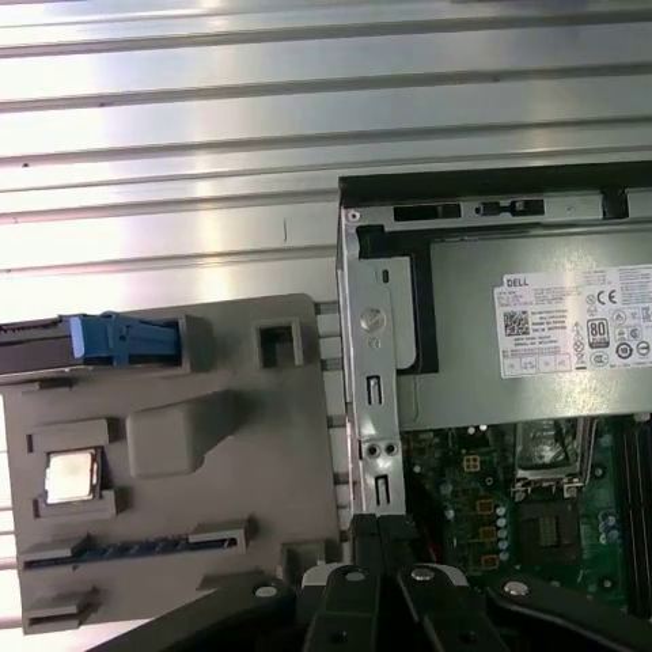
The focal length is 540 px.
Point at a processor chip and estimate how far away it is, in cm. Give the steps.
Location: (71, 469)
Edge pixels: (45, 479), (98, 473)
Span in the image = sqrt((98 - 45)**2 + (479 - 473)**2) = 53 px
Physical span ~ 3.5 cm
Distance = focal length * physical span / span in the image = 540 * 3.5 / 53 = 35.7 cm
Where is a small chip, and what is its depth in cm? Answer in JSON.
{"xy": [485, 505], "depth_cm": 35.3}
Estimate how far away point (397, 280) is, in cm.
20.9
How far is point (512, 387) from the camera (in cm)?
22.0
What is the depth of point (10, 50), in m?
0.383
